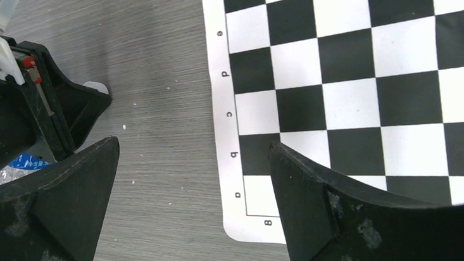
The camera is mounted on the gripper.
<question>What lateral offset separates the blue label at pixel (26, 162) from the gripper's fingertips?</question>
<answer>18.7 cm to the left, roughly.</answer>
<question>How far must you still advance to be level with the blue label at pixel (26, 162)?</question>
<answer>7.0 cm.</answer>
